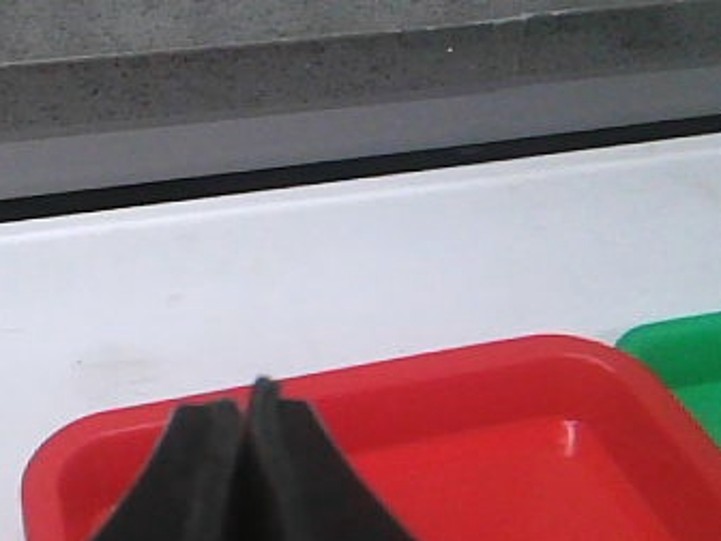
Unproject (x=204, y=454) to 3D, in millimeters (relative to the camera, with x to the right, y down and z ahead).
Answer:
(-16, 18, 106)

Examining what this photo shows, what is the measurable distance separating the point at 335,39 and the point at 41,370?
0.762 ft

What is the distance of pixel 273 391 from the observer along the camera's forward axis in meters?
0.12

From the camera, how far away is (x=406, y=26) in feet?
1.88

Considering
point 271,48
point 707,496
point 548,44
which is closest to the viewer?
point 707,496

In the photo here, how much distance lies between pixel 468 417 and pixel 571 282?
0.13m

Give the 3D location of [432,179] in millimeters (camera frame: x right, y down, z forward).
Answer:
(42, -54, 633)

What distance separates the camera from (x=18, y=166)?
55.5 centimetres

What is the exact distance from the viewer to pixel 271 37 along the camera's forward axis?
551mm

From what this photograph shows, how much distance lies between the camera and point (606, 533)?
434 mm

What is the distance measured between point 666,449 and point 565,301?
129 mm

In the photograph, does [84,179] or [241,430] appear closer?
[241,430]

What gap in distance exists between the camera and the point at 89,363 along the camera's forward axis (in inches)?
19.02

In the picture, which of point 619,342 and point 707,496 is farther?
point 619,342

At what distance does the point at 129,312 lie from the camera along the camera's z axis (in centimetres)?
51.5

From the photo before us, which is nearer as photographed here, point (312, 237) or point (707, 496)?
point (707, 496)

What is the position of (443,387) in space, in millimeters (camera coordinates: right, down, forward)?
(34, 49, 455)

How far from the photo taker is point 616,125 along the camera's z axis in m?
0.68

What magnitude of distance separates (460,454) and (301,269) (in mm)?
143

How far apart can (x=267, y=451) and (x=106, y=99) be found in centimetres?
46.0

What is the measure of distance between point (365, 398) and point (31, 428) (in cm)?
14.5

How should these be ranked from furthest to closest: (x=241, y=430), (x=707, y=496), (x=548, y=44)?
1. (x=548, y=44)
2. (x=707, y=496)
3. (x=241, y=430)

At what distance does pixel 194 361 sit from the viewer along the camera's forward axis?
1.613 ft
